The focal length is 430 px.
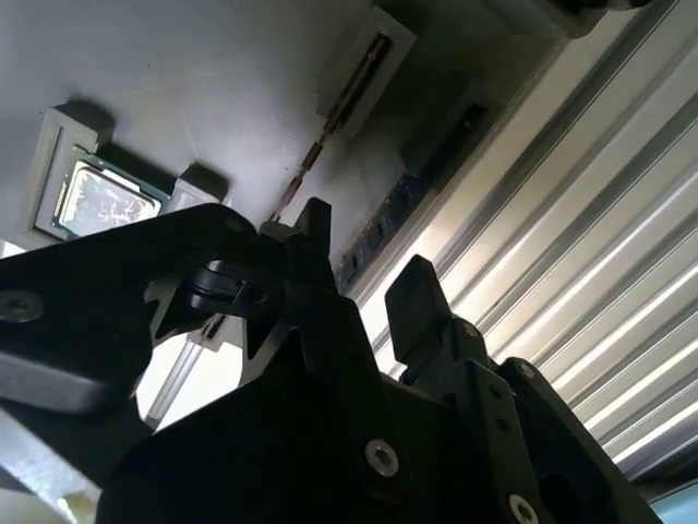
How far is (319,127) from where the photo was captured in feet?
0.516

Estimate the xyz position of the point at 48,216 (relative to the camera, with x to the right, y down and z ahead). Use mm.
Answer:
(-117, -17, 167)

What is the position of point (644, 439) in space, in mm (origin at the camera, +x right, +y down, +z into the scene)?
(178, 107, 257)

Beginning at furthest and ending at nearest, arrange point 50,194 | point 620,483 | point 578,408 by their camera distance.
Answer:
point 578,408 > point 50,194 > point 620,483

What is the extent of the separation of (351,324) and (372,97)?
0.079 metres

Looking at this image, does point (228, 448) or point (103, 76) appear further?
point (103, 76)

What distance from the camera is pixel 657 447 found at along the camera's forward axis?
0.260 meters

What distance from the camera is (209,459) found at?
0.060 meters

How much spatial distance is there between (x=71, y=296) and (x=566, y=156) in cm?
17.4

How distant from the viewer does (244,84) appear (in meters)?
0.151

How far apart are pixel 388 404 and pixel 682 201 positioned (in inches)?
7.05

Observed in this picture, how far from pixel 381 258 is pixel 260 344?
0.081 metres

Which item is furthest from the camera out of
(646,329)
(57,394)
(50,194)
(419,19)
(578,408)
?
(578,408)

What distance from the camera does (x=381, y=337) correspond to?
0.219 m

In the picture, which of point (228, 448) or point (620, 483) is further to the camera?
point (620, 483)

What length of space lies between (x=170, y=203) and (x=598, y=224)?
178 millimetres

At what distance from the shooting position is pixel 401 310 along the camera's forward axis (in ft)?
0.454

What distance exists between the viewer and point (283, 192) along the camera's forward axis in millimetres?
171

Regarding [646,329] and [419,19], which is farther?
[646,329]

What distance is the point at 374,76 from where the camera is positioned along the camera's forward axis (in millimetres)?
132

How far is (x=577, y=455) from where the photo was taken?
88mm

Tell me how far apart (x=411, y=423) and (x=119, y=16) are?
153 millimetres

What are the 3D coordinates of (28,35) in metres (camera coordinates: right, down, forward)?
(-0.107, -0.076, 0.143)
